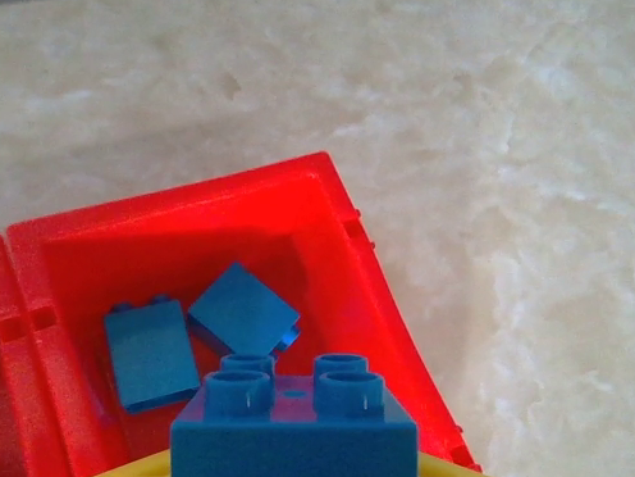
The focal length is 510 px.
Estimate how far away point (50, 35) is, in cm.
28.3
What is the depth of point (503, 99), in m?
0.34
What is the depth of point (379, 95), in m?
0.32
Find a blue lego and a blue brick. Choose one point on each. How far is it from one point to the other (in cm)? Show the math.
Blue lego: pixel (293, 468), depth ≈ 6.2 cm
Blue brick: pixel (240, 317), depth ≈ 21.5 cm
Offset in the image plane ≈ 2.4 cm
Depth offset = 21.5 - 6.2 = 15.3 cm
Total distance = √(offset in the image plane² + depth offset²) = √(2.4² + 15.3²) = 15.5 cm
